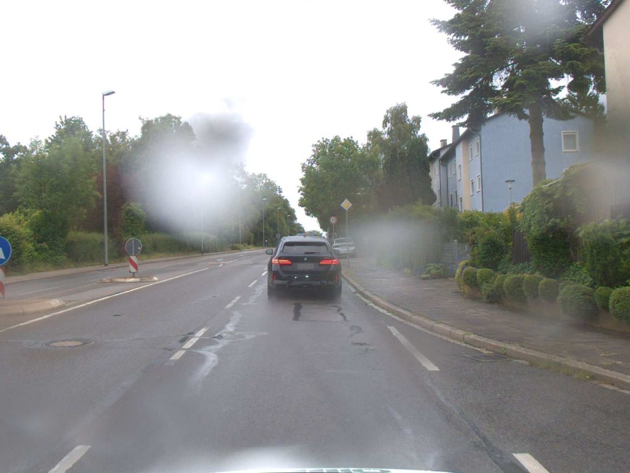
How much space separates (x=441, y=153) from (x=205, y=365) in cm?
5697

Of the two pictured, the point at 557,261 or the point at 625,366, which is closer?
the point at 625,366

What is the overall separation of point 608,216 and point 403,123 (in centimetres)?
6910

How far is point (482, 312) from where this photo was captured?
1184 centimetres

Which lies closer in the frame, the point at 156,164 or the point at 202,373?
the point at 202,373

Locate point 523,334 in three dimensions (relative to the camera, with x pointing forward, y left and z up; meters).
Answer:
(9.30, -3.04, -1.36)

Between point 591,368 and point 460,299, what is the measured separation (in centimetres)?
691

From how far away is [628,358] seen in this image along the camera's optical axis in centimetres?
735

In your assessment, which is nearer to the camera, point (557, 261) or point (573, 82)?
point (557, 261)

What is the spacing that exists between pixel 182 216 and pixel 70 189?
98.6 ft

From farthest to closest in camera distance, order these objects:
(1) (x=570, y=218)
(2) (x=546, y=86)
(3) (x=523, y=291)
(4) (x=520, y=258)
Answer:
(2) (x=546, y=86)
(4) (x=520, y=258)
(3) (x=523, y=291)
(1) (x=570, y=218)

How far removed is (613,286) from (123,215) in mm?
43072

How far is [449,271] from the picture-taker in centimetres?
2199

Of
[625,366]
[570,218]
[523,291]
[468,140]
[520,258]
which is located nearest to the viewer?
[625,366]

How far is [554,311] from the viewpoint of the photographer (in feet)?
37.0

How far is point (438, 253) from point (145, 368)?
588 inches

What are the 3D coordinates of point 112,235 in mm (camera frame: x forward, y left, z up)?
(46084, 14710, 59)

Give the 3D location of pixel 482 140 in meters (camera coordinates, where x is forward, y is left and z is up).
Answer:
(47.80, -12.55, 6.88)

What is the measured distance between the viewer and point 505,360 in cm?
802

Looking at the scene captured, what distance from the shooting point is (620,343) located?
8.44m

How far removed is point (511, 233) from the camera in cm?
1415

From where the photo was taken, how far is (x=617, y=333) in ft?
30.4

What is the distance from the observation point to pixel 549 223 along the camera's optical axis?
1132cm
